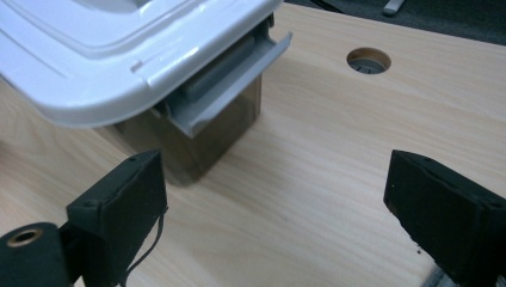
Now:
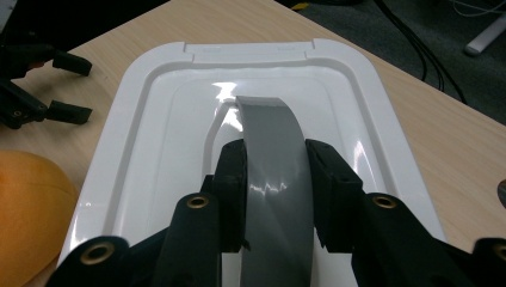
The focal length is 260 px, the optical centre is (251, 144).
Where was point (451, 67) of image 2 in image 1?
hidden
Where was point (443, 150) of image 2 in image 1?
[302, 42]
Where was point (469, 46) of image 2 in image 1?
[386, 7]
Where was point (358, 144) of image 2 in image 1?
hidden
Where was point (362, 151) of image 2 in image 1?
hidden
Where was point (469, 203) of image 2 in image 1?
[323, 72]
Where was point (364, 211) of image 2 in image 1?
on the gripper
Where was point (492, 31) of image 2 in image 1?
out of view
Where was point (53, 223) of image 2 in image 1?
out of view
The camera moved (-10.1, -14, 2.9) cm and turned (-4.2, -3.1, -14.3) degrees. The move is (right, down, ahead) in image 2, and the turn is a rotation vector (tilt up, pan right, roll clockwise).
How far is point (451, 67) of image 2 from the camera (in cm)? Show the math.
In image 1: hidden, so can't triangulate
Estimated depth ≈ 123.4 cm
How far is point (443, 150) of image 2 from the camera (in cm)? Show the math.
In image 1: (302, 42)
Lens distortion: small
Without the rotation = (302, 42) rotated by (4.2, 3.1, 14.3) degrees = (346, 36)
Shift in y = 36 - 150 = -114 px
Pixels from centre = 36 - 144 = -108 px
Depth = (focal length * move down - pixels from centre * move ahead) / shift = (260 * (-14) - (-108) * 2.9) / (-114) = (-3640 - (-313.2)) / (-114) = -3326.8 / (-114) = 29.2 cm
